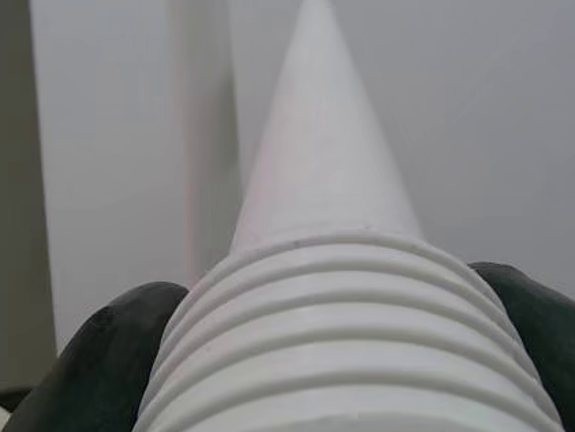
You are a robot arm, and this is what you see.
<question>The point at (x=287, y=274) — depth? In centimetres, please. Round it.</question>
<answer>About 6 centimetres</answer>
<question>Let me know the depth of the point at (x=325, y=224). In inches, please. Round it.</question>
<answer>About 3 inches</answer>
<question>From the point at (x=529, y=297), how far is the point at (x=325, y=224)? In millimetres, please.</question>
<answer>About 29 millimetres</answer>
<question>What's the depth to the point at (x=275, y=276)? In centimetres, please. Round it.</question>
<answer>About 6 centimetres</answer>
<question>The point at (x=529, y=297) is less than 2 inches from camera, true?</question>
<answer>No</answer>
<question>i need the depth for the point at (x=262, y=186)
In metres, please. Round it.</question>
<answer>About 0.09 metres</answer>
